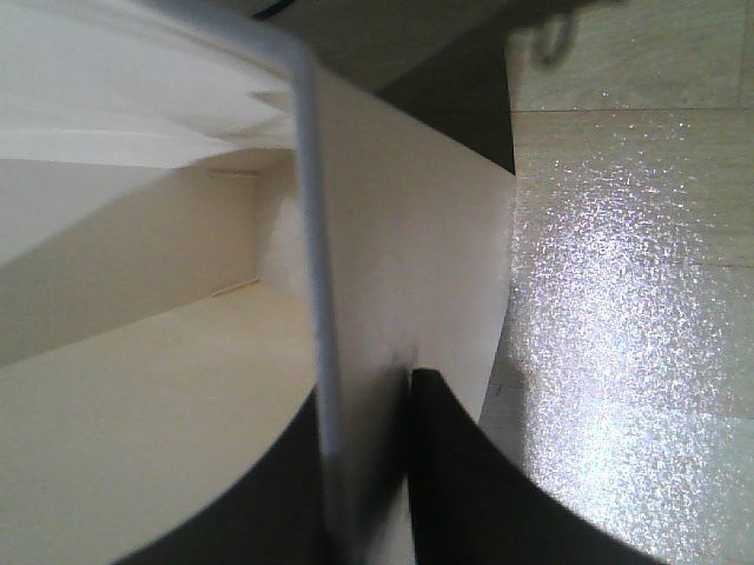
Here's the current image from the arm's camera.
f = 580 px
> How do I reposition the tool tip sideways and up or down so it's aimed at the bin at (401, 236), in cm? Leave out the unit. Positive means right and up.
(+0.4, +3.5)
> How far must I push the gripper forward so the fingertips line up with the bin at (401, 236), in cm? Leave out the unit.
0.8
